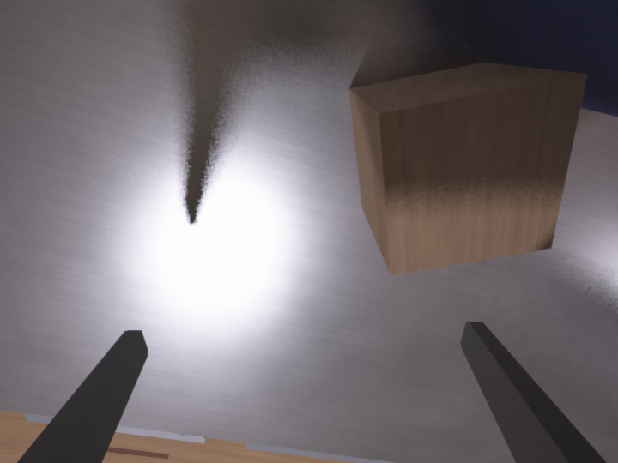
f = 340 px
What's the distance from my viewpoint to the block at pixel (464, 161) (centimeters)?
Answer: 7.3 cm or so.
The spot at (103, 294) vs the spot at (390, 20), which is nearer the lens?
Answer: It's the spot at (390, 20).
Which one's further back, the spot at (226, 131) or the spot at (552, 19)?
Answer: The spot at (226, 131) is further.
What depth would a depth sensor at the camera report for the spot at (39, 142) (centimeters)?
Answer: About 10.7 cm from the camera.
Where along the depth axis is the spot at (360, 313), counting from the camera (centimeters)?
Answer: 14.8 cm.
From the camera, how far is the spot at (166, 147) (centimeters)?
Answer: 10.9 cm.
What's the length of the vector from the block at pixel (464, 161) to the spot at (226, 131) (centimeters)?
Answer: Looks like 7.1 cm.
